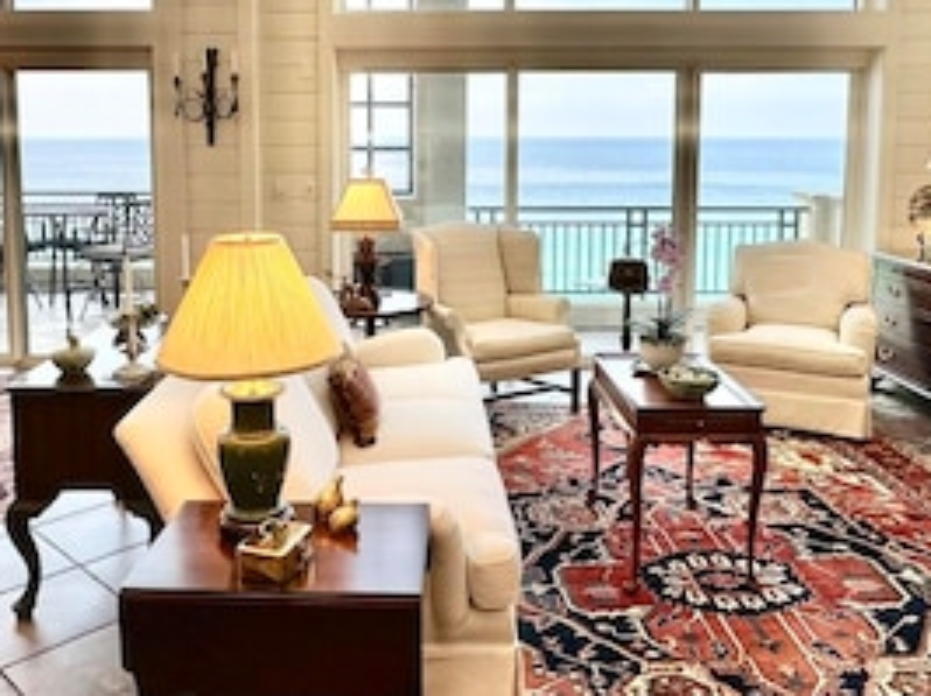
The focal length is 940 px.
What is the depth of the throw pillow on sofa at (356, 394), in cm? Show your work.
Opposite edges: (345, 352), (370, 447)
Actual span ≈ 32.5 cm
Apparent span = √((370 - 345)² + (447 - 352)²) = 98 px
Distance = focal length · actual span / apparent span = 940 · 32.5 / 98 = 311.7 cm
